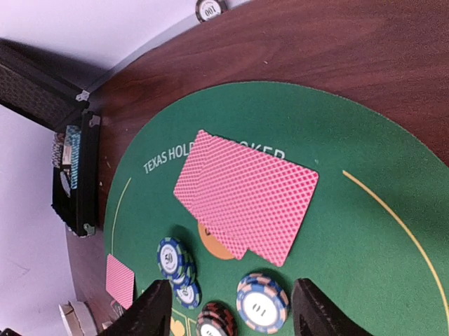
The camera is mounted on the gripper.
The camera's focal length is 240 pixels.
the white-and-blue chip offset from the jaw tips along pointing direction: 2.9 centimeters
the white-and-blue chip sideways correction: right 2.2 centimeters
wrist frame vert delta from the tool axis to the white-and-blue chip: down 5.4 centimeters
side offset from the fingertips to the orange disc: left 1.0 centimeters
camera-to-orange disc distance: 17.5 centimeters
